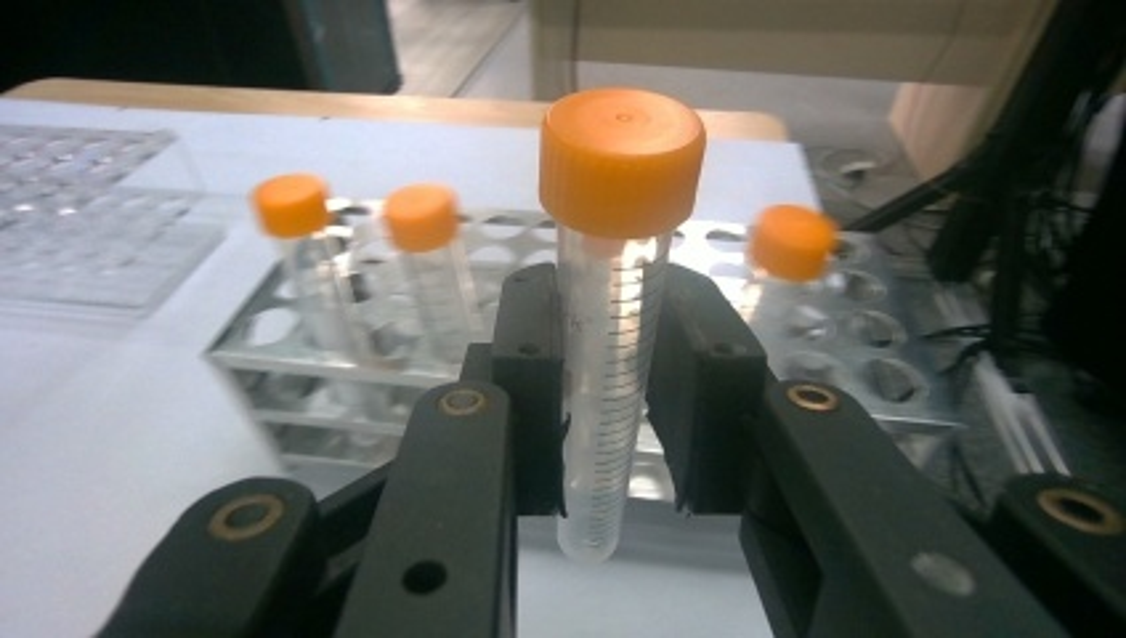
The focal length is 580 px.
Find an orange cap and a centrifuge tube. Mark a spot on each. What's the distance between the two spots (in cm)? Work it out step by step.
Orange cap: at (620, 134), depth: about 6.2 cm
Centrifuge tube: at (420, 206), depth: about 15.8 cm
Gap in the image plane: about 4.6 cm
Depth gap = 15.8 - 6.2 = 9.6 cm
Distance = sqrt(gap in the image plane^2 + depth gap^2) = sqrt(4.6^2 + 9.6^2) = 10.6 cm
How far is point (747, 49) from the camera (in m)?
1.461
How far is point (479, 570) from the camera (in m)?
0.049
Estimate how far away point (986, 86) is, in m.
1.396
